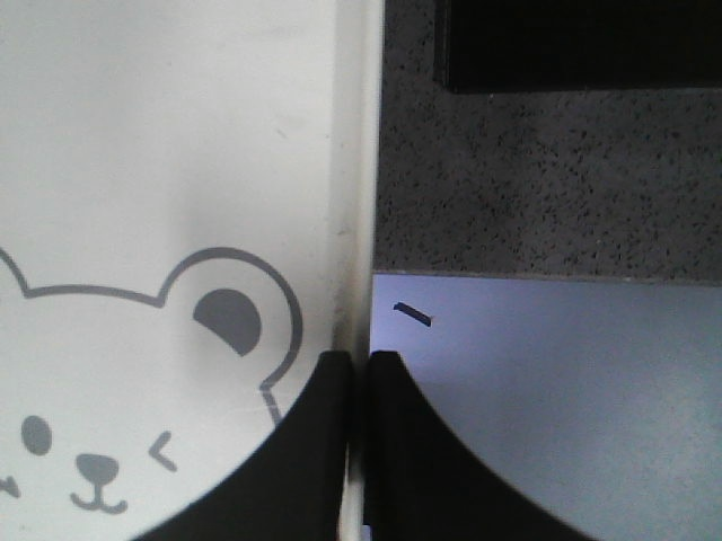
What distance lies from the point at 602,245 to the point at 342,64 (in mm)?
190

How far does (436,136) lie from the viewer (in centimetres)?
28.3

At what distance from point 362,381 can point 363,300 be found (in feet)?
0.067

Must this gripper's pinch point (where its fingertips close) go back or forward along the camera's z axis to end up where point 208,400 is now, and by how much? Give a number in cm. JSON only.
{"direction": "forward", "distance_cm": 2.8}

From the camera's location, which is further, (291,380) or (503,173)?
(503,173)

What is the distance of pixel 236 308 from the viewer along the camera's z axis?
14.4cm

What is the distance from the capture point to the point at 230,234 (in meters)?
0.146

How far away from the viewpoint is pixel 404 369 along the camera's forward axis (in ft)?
0.351

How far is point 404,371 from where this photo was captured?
0.348 feet

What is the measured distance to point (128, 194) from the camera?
5.87 inches

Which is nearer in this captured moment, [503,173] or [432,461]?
[432,461]

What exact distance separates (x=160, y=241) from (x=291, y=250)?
3.6cm

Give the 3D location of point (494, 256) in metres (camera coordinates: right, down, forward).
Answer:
(0.068, 0.002, 0.282)

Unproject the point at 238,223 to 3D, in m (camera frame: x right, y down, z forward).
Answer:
(-0.032, -0.008, 0.146)

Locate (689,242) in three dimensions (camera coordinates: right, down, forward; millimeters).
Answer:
(155, -5, 266)

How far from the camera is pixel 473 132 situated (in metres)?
0.280

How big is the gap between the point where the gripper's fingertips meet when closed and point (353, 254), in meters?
0.031

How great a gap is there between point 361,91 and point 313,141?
0.020m

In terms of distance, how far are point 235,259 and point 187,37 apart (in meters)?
0.058

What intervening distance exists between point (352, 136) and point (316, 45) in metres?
0.025

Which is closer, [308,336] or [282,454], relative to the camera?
[282,454]

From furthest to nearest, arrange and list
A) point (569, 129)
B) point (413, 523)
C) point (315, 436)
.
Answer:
1. point (569, 129)
2. point (315, 436)
3. point (413, 523)

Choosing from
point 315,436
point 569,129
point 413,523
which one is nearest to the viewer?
point 413,523

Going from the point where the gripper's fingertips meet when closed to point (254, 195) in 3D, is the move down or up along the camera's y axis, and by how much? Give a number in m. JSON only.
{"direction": "up", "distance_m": 0.045}

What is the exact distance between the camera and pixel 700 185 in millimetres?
265

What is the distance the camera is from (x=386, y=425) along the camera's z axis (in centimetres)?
8.7

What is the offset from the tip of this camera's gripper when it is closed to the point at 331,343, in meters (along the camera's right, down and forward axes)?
(-0.007, -0.008, 0.015)
